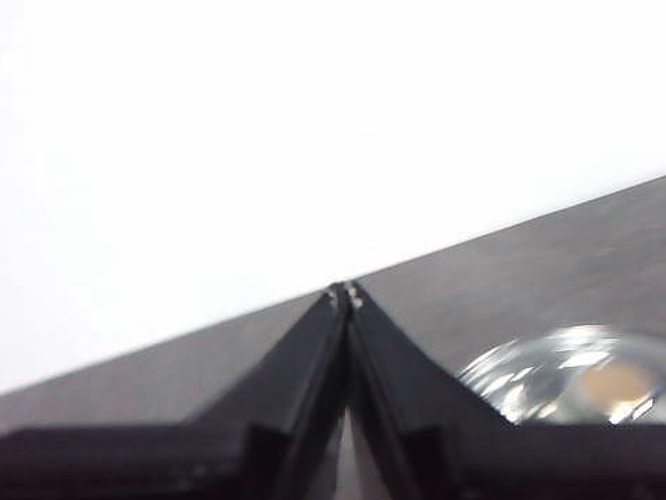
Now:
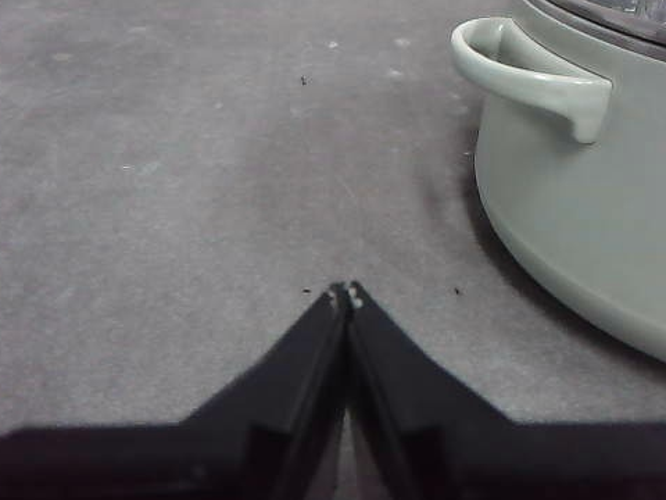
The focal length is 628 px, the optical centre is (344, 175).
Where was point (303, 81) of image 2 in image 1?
hidden
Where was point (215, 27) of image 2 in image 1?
[168, 412]
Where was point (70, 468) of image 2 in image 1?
on the gripper
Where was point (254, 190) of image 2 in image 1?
out of view
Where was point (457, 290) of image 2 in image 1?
out of view
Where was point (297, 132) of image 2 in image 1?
out of view
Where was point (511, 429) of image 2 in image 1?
on the gripper
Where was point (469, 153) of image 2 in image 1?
out of view
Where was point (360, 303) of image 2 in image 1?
on the gripper
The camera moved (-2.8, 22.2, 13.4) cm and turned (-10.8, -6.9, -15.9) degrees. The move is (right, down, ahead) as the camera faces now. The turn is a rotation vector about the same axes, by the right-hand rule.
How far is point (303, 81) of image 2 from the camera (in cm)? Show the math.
In image 1: hidden, so can't triangulate
Estimated depth ~ 51.3 cm
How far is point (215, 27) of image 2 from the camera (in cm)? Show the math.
In image 1: (168, 412)
Lens distortion: small
Corrected for the turn = (168, 412) rotated by (10.8, 6.9, 15.9) degrees = (214, 239)
Shift in y = 239 - 27 = 212 px
Pixels from centre = 239 - 175 = 64 px
Depth = (focal length * move down - pixels from centre * move ahead) / shift = (628 * 22.2 - 64 * 13.4) / 212 = (13941.6 - 857.6) / 212 = 13084 / 212 = 61.7 cm
